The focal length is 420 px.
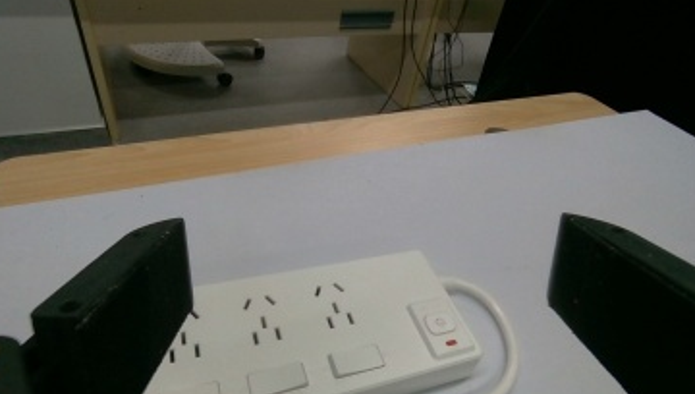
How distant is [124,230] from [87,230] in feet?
0.08

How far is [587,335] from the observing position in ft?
0.29

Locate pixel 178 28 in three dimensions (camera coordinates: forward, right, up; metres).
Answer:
(1.272, -0.522, 0.521)

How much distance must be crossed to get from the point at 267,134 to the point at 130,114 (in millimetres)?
1237

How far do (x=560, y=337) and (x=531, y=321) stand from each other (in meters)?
0.02

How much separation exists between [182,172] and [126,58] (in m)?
1.71

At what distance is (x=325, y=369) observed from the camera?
22.0 cm

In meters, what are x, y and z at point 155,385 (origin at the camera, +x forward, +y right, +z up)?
(0.198, -0.095, -0.093)

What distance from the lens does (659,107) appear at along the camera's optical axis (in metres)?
1.01

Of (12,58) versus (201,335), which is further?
(12,58)

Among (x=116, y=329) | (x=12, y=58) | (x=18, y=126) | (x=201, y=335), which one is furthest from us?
(x=18, y=126)

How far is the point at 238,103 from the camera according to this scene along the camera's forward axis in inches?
64.92

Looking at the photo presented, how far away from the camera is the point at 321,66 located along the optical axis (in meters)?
2.04

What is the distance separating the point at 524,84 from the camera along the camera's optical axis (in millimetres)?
1363

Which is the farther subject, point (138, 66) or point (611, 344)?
point (138, 66)

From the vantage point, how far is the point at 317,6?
4.635 ft

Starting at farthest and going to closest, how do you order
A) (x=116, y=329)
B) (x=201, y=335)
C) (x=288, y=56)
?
(x=288, y=56) > (x=201, y=335) > (x=116, y=329)

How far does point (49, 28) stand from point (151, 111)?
45.0 centimetres

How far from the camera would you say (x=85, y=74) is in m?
1.20

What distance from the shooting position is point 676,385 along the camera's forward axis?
6.9cm

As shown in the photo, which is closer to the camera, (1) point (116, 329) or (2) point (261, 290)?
(1) point (116, 329)

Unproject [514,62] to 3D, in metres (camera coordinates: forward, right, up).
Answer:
(1.383, 0.534, 0.431)

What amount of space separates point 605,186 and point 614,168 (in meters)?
0.05
